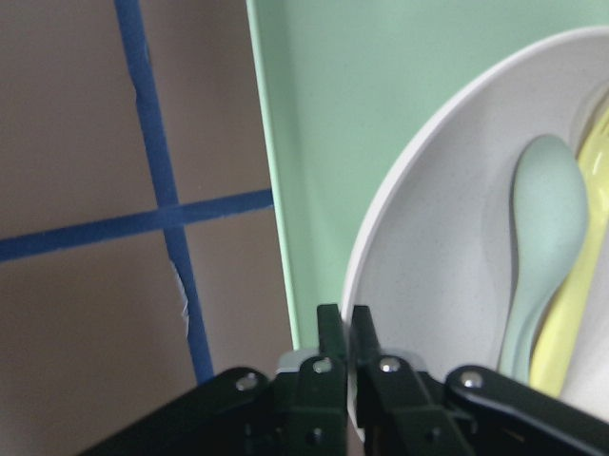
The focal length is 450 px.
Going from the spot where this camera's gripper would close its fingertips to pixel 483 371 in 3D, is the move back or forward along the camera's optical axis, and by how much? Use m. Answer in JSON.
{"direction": "back", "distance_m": 0.053}

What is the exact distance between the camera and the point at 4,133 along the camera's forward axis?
18.6 centimetres

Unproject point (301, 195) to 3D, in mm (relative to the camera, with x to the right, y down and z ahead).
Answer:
(-5, -15, 210)

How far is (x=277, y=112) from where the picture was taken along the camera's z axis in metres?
0.198

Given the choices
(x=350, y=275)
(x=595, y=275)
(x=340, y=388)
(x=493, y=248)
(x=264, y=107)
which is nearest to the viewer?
(x=340, y=388)

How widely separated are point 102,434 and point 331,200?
0.164 metres

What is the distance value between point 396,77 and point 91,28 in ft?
0.451

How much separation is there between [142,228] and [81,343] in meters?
0.062

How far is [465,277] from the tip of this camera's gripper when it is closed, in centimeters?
5.4

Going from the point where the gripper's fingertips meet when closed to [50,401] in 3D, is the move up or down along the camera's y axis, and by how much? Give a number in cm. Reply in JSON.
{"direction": "down", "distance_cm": 4.4}

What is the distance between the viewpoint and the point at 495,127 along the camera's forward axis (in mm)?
153

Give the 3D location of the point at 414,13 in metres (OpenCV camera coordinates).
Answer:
(0.048, -0.100, 0.209)

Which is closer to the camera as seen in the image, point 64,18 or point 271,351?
point 64,18

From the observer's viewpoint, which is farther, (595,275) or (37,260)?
(595,275)

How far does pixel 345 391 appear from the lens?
10.3 cm

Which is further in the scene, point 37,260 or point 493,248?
point 37,260

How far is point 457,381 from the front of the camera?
107 millimetres

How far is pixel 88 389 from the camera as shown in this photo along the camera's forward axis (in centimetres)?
21.5

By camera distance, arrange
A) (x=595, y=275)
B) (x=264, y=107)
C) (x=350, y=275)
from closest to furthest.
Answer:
(x=350, y=275)
(x=264, y=107)
(x=595, y=275)

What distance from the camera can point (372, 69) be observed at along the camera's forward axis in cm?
20.9

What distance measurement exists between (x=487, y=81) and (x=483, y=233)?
58 millimetres

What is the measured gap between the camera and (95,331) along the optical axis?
21.1cm

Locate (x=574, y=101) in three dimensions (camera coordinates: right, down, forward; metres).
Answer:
(0.096, -0.046, 0.163)

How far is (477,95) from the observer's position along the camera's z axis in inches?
5.63

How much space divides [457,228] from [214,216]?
0.385ft

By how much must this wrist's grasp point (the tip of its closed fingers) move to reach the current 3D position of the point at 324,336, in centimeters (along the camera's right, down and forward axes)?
(-0.8, -0.6, -2.9)

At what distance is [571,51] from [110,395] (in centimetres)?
24.5
